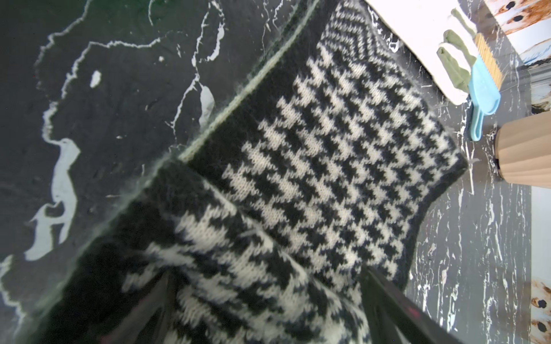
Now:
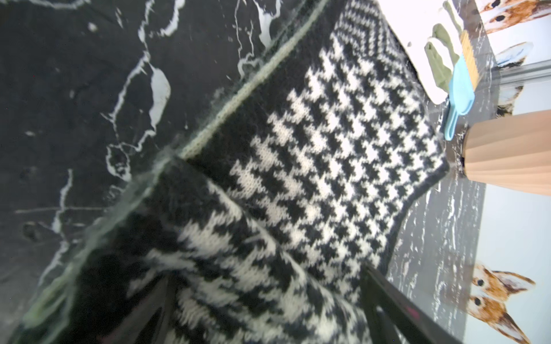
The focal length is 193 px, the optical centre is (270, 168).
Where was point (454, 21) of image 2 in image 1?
[465, 25]
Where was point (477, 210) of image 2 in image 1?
[523, 217]
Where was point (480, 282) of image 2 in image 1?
[542, 303]
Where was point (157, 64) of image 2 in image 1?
[204, 83]
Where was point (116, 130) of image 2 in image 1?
[175, 134]
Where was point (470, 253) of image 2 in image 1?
[523, 267]
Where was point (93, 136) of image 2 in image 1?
[160, 139]
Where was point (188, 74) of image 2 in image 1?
[227, 89]
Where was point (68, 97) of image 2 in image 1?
[144, 109]
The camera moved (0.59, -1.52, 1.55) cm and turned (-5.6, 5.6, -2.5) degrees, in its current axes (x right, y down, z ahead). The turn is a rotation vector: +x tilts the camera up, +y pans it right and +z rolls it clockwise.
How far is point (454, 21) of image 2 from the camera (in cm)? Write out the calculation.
Same point in image 1: (465, 25)
Lens distortion: small, but non-square pixels can throw off triangulation
Depth: about 26.3 cm
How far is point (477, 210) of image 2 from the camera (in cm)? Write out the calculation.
Same point in image 1: (523, 217)
Lens distortion: small
Corrected for the turn = (523, 217) rotated by (5.6, -5.6, 2.5) degrees = (472, 202)
Disparity in y = 202 - 210 = -8 px, too small to triangulate
Depth: about 46.7 cm
